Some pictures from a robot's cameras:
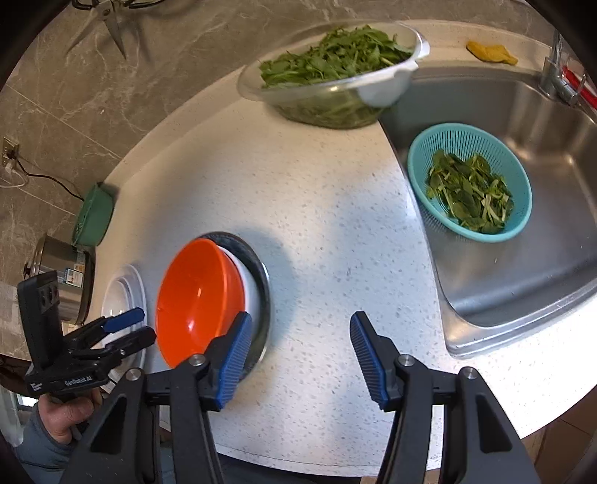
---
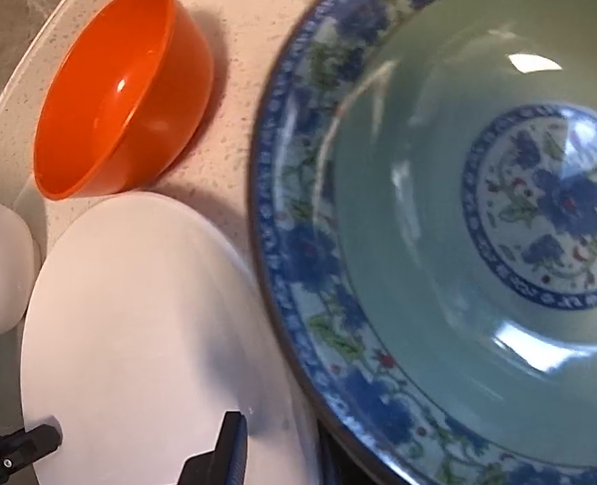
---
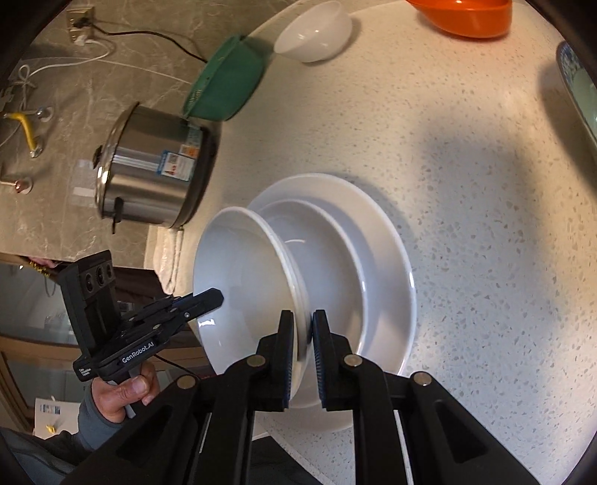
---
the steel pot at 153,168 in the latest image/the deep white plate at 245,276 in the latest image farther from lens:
the steel pot
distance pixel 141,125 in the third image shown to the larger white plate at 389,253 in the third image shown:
443 mm
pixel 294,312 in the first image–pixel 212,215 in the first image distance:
183 mm
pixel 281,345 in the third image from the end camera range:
212 mm
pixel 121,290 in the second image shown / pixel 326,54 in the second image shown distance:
134 mm
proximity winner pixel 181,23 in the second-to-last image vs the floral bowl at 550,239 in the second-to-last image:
the floral bowl at 550,239 in the second-to-last image
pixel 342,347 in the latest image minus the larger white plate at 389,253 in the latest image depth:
-43 mm
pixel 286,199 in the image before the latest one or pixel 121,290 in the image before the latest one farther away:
pixel 121,290 in the image before the latest one
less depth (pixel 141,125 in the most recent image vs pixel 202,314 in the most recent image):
pixel 202,314 in the most recent image
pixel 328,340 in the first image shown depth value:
197 mm
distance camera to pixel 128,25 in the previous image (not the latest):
186 mm
